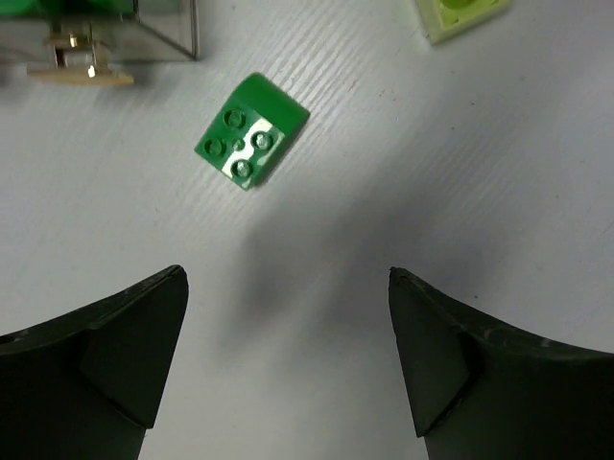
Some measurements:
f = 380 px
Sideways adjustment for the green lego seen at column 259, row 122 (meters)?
Estimate: 0.013 m to the left.
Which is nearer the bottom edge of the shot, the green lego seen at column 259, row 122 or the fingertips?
The fingertips are nearer the bottom of the shot than the green lego seen at column 259, row 122.
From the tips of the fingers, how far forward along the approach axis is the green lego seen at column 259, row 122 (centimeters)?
Estimated 6.6 cm.
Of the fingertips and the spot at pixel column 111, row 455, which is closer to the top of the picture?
The fingertips are closer to the top edge than the spot at pixel column 111, row 455.
